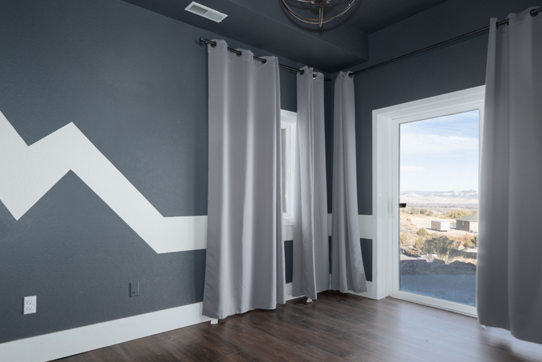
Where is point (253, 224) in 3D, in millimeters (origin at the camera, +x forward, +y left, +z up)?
(3376, 193, -439)

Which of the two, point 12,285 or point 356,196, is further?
point 356,196

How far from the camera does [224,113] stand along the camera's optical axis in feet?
10.2

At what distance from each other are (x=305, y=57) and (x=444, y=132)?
165 centimetres

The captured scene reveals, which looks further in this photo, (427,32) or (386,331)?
(427,32)

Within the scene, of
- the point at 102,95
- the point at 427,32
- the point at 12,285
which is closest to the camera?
the point at 12,285

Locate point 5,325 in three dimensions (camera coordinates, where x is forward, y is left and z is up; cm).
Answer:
(194, 172, -93)

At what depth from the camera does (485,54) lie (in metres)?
3.29

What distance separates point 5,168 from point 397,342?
3072mm

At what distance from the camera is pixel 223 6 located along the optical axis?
9.38 feet

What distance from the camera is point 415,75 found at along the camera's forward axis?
12.3 ft

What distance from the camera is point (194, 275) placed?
2.95 m

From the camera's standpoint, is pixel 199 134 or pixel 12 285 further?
pixel 199 134

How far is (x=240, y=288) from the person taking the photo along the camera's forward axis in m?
3.14

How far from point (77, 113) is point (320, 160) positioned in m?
2.55

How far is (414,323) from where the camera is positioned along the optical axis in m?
3.10

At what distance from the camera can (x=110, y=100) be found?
2.55 meters

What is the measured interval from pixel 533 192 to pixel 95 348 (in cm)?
349

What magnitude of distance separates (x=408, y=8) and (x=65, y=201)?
3.63 metres

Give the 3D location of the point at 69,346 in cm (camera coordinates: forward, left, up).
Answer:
(219, 144, -118)

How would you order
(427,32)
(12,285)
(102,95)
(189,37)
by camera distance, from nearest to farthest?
(12,285)
(102,95)
(189,37)
(427,32)

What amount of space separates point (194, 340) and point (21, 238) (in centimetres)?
147

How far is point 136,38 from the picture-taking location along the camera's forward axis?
9.01ft
